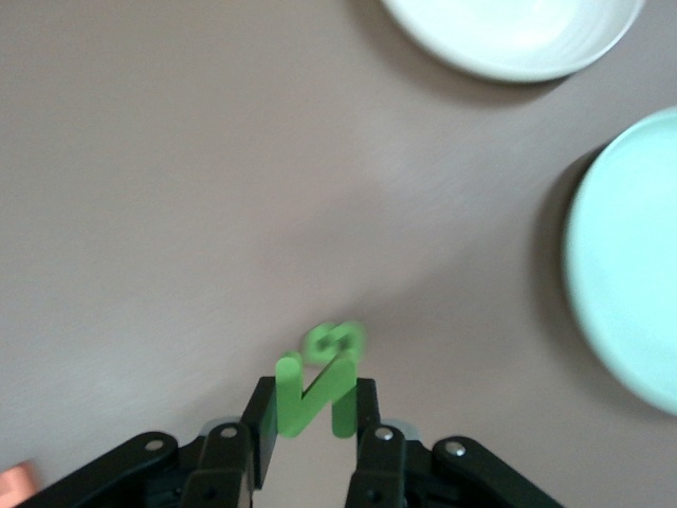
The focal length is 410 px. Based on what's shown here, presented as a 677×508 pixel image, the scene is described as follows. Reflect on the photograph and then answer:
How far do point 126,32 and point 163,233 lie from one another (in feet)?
0.412

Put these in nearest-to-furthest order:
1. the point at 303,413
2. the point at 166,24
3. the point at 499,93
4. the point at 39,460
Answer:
1. the point at 303,413
2. the point at 39,460
3. the point at 166,24
4. the point at 499,93

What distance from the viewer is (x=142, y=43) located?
0.247 m

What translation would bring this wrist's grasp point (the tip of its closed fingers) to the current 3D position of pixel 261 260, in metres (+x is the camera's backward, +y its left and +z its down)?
(-0.082, 0.038, -0.061)

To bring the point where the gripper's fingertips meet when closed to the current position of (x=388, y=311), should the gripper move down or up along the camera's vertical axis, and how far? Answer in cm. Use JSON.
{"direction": "up", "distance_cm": 3.0}

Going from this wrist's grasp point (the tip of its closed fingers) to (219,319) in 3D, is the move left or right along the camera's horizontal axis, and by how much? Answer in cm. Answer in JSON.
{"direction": "left", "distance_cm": 6.1}

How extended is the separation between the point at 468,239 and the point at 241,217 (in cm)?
14.3

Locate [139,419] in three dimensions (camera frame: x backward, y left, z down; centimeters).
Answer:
(-22.9, 11.4, 9.1)

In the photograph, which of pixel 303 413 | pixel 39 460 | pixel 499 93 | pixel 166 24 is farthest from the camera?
pixel 499 93

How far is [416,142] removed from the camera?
0.265 meters

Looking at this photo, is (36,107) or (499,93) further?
(499,93)

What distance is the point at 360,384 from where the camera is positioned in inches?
5.99

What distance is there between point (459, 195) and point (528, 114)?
77mm

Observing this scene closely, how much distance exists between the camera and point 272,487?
23.6cm

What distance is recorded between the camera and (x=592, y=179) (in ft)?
0.844

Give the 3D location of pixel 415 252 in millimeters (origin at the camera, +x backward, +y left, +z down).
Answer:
(-258, -46, -4)

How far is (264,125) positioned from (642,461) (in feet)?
1.067

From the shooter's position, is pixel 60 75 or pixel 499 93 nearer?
pixel 60 75

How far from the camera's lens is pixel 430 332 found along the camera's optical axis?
25.5 centimetres

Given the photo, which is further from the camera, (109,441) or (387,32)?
(387,32)

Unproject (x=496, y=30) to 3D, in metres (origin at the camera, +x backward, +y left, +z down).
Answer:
(-0.271, -0.103, -0.152)

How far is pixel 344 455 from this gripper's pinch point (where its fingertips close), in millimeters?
96

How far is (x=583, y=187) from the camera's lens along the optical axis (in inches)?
10.15

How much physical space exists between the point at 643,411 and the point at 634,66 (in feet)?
0.785

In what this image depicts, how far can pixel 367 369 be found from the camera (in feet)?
0.815

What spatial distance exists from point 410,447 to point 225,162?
0.194 m

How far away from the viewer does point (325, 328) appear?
24.4 centimetres
